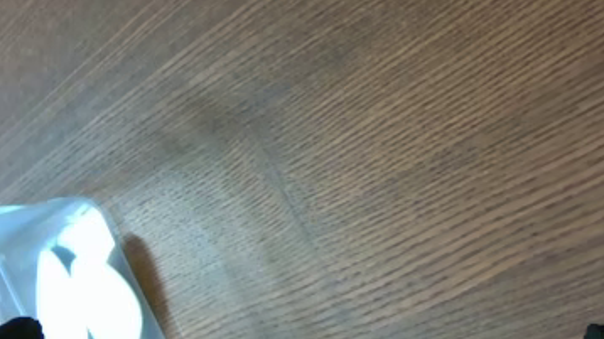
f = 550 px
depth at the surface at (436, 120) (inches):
8
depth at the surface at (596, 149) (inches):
7
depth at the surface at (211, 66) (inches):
9
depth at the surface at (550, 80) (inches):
7
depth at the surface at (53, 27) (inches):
11
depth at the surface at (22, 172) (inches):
12
